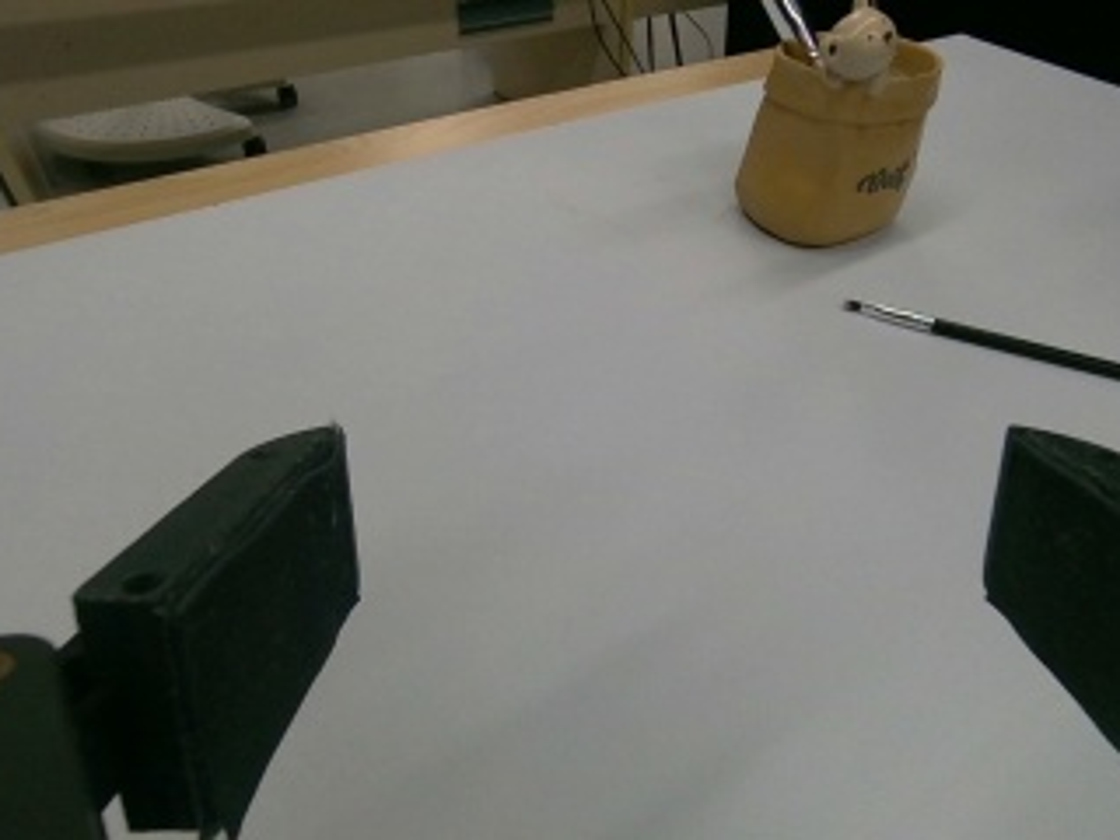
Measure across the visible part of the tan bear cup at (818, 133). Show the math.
Real span ≈ 7.6 cm
Edges: (758, 116), (916, 161)
Apparent span = √((916 − 758)² + (161 − 116)²) = 164 px
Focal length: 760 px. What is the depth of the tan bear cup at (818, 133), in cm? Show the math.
Depth = focal length × real span ÷ apparent span = 760 × 7.6 ÷ 164 = 35.2 cm
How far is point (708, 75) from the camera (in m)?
0.601
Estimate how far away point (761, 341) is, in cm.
31.1
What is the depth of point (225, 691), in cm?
6.6
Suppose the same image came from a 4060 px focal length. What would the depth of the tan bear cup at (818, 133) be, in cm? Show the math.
Depth = focal length × real span ÷ apparent span = 4060 × 7.6 ÷ 164 = 188.1 cm
